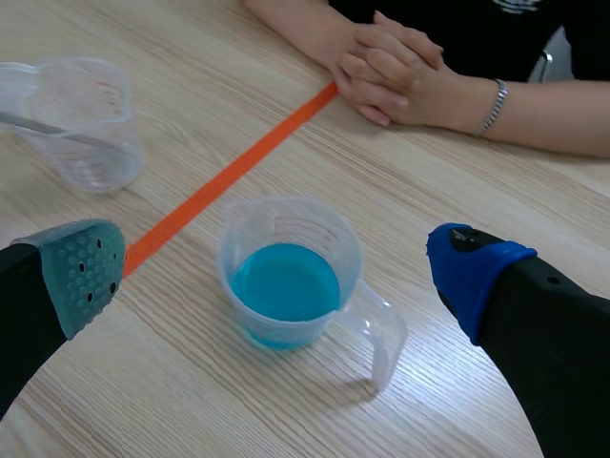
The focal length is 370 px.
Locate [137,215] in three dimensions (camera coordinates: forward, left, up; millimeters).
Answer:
(338, 157, 10)

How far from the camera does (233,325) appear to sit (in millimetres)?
292

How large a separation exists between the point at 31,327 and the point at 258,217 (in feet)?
0.60

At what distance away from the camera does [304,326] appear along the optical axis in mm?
209

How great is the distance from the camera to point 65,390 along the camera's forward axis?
0.25m

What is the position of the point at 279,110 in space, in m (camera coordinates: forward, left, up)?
(0.438, 0.036, 0.137)

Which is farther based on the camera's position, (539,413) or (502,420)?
(502,420)

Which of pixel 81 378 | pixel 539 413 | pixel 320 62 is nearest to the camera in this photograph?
pixel 539 413

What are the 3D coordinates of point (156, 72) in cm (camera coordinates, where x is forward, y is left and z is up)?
(45.2, 18.8, 18.9)

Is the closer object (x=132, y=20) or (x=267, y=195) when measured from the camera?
(x=267, y=195)

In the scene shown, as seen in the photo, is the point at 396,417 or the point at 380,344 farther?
the point at 396,417

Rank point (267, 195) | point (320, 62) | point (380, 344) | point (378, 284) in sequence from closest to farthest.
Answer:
point (380, 344) < point (378, 284) < point (267, 195) < point (320, 62)

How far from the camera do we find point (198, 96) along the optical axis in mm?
435

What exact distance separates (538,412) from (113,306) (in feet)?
0.97

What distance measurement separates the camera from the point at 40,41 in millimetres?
458

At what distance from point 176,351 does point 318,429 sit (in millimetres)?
118

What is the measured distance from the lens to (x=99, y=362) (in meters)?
0.27

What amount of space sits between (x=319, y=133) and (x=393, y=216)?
13.1 centimetres

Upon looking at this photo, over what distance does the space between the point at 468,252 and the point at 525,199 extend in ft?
1.20

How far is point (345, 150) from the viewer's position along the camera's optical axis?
1.357 ft

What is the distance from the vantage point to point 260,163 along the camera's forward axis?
389 millimetres

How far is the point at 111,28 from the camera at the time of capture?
0.49 meters

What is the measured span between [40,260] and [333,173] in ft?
1.08
